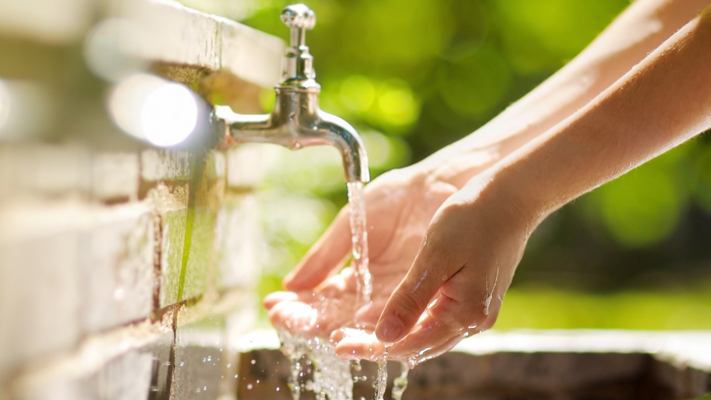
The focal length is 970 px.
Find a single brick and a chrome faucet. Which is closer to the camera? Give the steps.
Single brick: at (118, 267), depth ≈ 62.1 cm
Chrome faucet: at (298, 107), depth ≈ 73.6 cm
Depths: 62.1 < 73.6
Answer: single brick
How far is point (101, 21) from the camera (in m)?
0.57
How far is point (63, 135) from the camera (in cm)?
55.3
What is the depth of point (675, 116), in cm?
65.8
